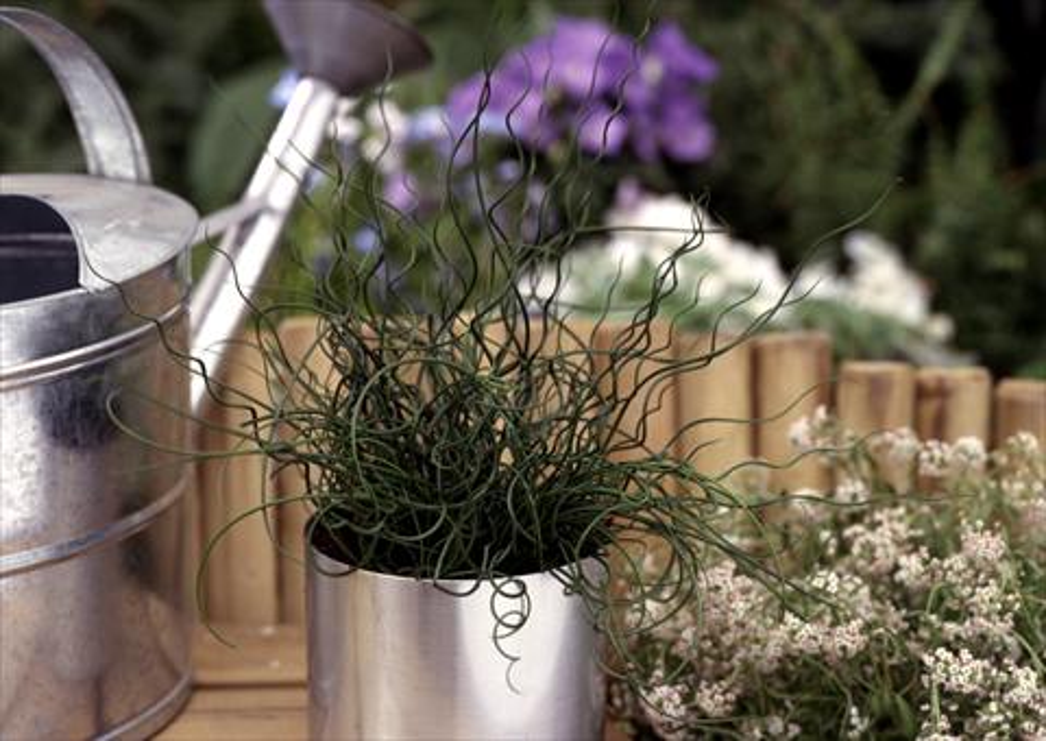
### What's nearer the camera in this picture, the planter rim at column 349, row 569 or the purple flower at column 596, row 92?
planter rim

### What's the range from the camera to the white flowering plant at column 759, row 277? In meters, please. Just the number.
1.771

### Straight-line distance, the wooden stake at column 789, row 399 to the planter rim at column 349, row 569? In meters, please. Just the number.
0.348

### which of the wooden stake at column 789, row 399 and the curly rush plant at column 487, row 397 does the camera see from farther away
wooden stake

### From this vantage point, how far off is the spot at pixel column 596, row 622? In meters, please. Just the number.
1.098

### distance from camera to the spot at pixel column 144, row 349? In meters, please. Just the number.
1.168

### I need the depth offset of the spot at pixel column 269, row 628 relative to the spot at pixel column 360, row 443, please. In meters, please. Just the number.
0.273

